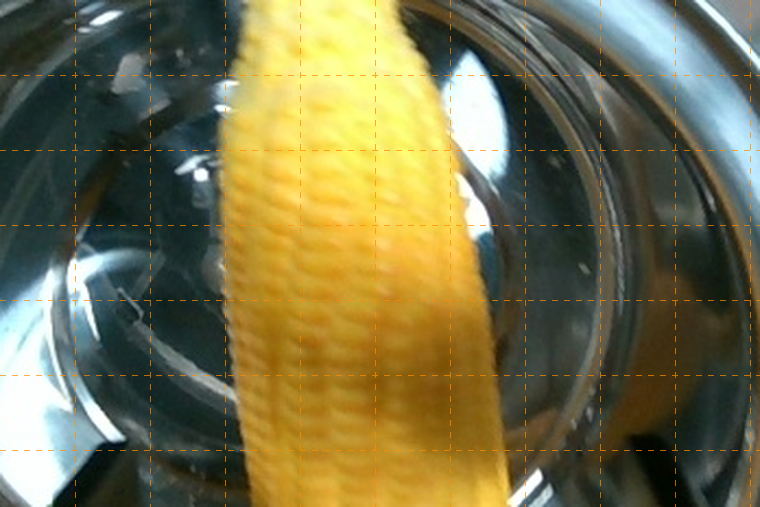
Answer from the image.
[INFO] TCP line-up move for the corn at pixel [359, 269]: left 0 centimeters / up 4 centimeters
